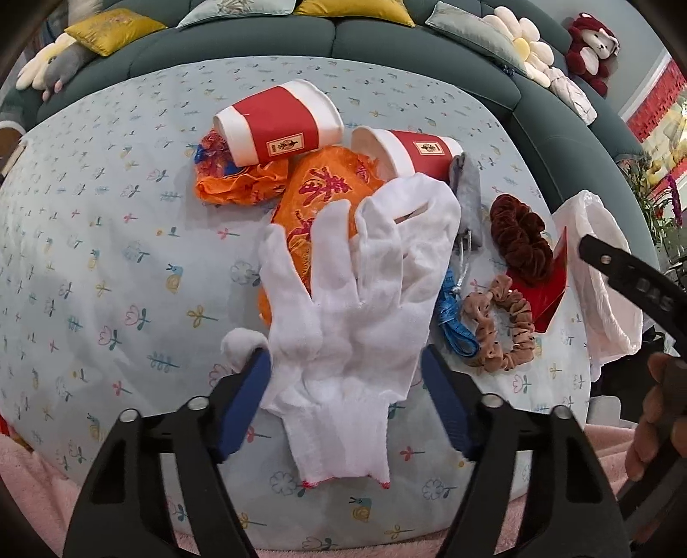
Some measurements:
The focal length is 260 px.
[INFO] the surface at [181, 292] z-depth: 15.2 cm.
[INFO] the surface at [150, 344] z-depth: 13.5 cm.
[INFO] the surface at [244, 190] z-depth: 17.7 cm.
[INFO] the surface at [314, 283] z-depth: 12.9 cm.
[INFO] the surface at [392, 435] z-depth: 14.1 cm.
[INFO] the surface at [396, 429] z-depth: 14.3 cm.
